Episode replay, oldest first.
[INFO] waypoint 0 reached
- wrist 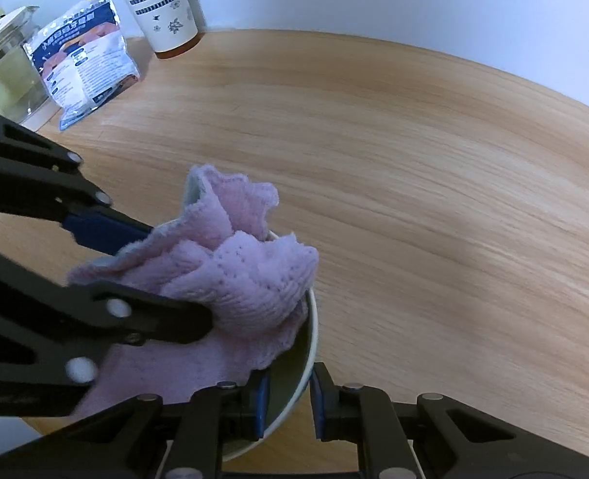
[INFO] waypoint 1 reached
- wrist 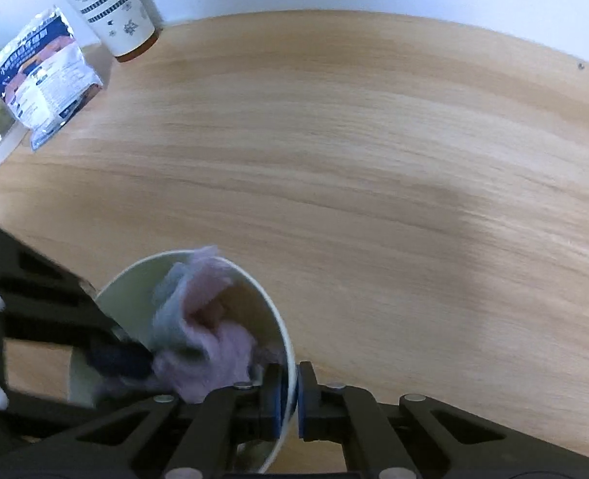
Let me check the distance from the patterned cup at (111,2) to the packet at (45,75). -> 11.5 cm or so.
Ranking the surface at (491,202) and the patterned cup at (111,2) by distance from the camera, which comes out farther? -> The patterned cup at (111,2), by depth.
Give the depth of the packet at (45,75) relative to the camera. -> 33.2 cm.
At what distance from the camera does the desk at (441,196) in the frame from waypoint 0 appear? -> It's about 23.2 cm away.
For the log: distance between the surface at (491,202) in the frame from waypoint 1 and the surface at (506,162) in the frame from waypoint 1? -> They're about 3.6 cm apart.
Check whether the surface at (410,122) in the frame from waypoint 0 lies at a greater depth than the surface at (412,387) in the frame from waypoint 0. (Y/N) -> Y
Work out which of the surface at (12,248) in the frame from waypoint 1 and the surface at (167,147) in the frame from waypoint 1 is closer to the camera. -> The surface at (12,248) in the frame from waypoint 1 sits closer.
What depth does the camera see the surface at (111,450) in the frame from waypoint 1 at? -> The surface at (111,450) in the frame from waypoint 1 sits about 5.6 cm away.
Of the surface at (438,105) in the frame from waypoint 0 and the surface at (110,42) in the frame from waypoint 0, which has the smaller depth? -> Looks like the surface at (438,105) in the frame from waypoint 0.
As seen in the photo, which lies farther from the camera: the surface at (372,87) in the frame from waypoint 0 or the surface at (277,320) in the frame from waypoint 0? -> The more distant is the surface at (372,87) in the frame from waypoint 0.
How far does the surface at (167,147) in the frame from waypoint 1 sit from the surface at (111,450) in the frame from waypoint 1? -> Straight line: 27.2 cm.
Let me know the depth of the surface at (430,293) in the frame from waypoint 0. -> Its depth is about 19.9 cm.
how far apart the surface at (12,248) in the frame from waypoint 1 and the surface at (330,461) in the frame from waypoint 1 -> They're about 18.3 cm apart.
